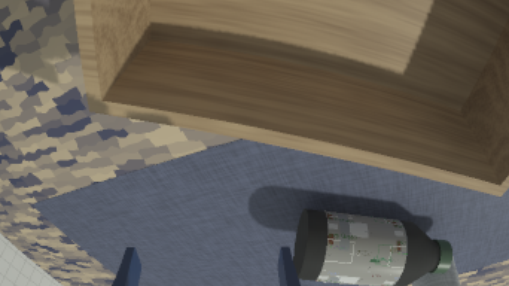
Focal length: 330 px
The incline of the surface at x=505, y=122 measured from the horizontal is 90 deg.
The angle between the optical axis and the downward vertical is 41 deg.
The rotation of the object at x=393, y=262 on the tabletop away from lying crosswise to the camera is 5 deg.
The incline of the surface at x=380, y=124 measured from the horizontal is 90 deg.
